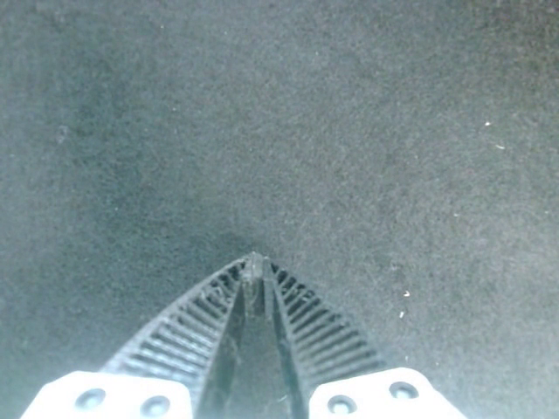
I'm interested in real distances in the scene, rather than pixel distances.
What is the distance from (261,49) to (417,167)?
0.275 feet

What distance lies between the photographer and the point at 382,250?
168mm

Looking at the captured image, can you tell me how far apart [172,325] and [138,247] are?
7.7 cm

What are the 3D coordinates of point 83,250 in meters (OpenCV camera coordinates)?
(-0.087, 0.017, 0.164)

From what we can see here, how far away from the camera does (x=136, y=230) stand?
0.164 meters

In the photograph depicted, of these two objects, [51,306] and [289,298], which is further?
[51,306]

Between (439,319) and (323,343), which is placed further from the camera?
(439,319)

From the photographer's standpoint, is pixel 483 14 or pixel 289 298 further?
pixel 483 14

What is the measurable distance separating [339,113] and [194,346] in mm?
114

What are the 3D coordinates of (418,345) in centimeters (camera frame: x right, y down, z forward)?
(5.2, 5.7, 16.6)

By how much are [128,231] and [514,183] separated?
16.4cm

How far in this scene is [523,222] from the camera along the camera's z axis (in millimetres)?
168

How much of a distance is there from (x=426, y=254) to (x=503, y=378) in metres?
0.061

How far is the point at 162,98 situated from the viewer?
16.9cm

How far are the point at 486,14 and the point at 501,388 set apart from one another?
0.159m

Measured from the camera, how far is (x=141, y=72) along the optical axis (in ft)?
0.560

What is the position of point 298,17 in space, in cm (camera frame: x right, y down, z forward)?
(0.2, -8.3, 17.0)

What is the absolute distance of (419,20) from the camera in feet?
0.558

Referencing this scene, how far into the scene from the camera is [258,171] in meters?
0.165

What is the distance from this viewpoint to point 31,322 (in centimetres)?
16.0

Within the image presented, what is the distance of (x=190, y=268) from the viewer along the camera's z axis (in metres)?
0.162
